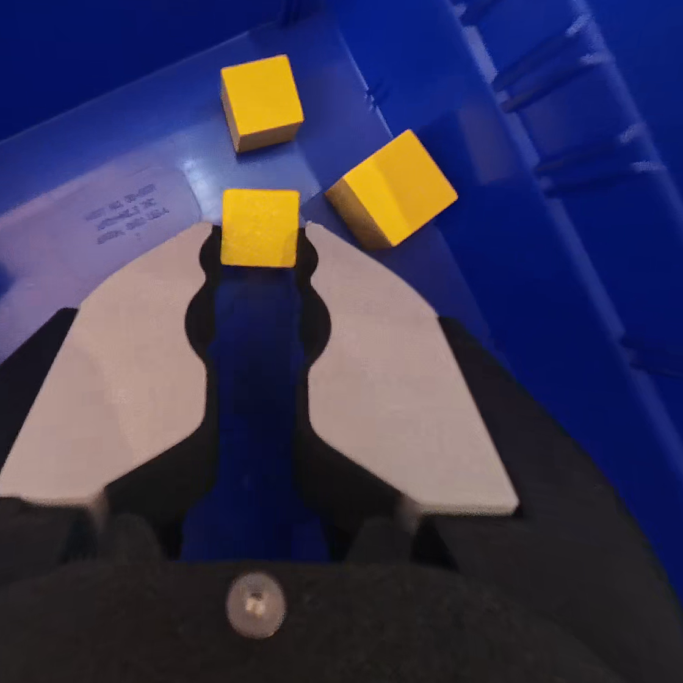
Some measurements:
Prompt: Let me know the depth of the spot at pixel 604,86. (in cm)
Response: 10.0

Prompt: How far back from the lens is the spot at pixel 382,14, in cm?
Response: 13.4

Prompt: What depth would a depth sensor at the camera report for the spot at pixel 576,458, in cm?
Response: 7.9

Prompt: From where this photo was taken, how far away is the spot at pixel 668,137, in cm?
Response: 9.7

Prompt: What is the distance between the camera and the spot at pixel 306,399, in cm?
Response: 7.9

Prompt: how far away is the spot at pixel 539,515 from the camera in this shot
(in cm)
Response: 7.1

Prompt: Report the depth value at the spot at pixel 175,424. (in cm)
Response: 7.1

